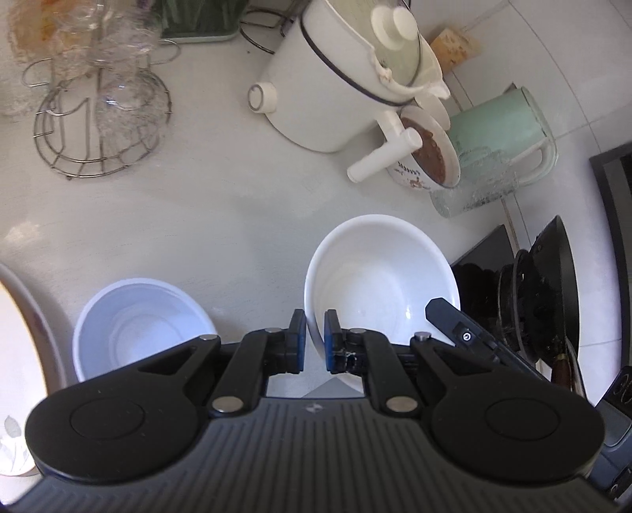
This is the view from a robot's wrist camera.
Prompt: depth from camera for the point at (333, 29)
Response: 0.221 m

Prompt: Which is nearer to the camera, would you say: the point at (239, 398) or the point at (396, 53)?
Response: the point at (239, 398)

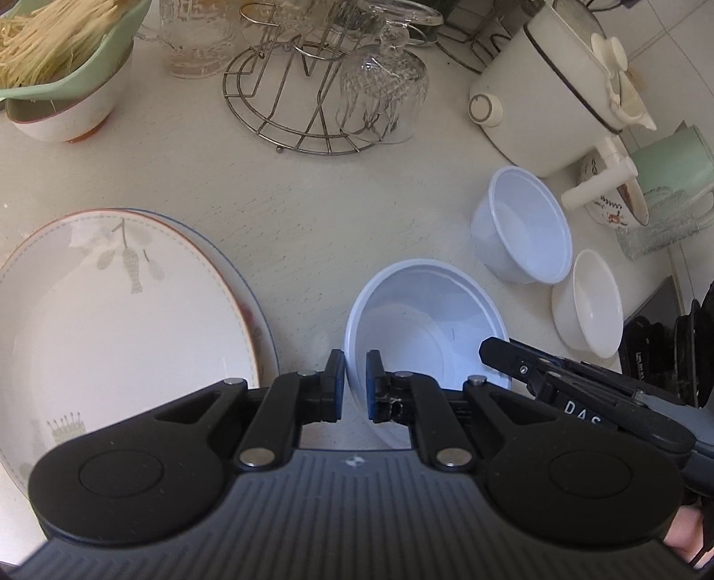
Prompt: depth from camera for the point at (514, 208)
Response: 0.331 m

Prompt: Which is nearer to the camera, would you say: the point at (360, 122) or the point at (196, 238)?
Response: the point at (196, 238)

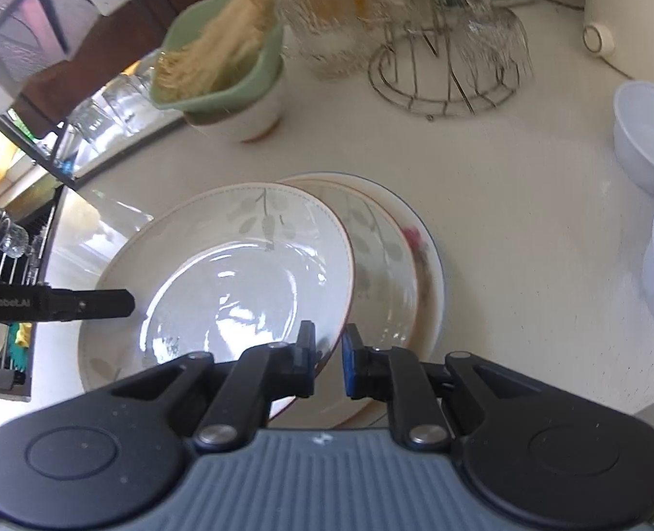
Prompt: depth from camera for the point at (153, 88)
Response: 0.295 m

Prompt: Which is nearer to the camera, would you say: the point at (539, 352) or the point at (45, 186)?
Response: the point at (539, 352)

